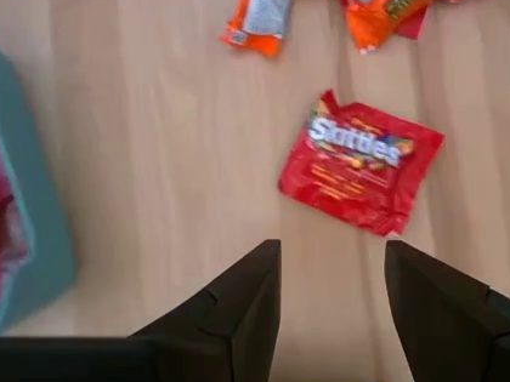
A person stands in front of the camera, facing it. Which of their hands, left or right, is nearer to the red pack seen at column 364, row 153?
Left.
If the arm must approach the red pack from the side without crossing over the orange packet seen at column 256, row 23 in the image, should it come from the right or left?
Right.
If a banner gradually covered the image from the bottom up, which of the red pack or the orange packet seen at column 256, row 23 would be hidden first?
The red pack.
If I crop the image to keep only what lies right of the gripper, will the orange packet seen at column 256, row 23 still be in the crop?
No.
